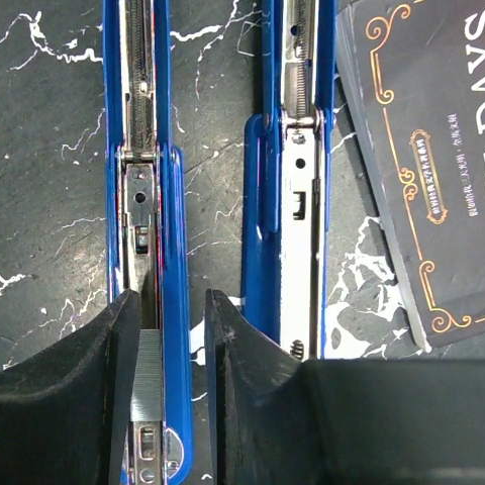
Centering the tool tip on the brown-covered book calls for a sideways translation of 12 centimetres to the right.
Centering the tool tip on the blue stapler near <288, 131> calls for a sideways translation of 4 centimetres to the right.
